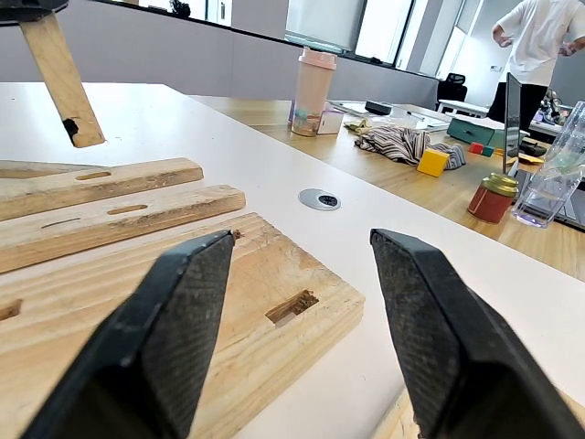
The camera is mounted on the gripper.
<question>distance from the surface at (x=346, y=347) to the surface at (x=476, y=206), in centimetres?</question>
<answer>37.2</answer>
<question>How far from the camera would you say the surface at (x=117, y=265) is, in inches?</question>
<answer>7.3</answer>
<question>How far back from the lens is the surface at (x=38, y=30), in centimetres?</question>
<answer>19.8</answer>
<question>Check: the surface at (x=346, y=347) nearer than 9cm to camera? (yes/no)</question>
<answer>no</answer>
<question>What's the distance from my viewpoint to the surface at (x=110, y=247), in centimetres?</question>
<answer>22.8</answer>
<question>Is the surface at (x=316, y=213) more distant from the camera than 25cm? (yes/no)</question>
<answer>yes</answer>
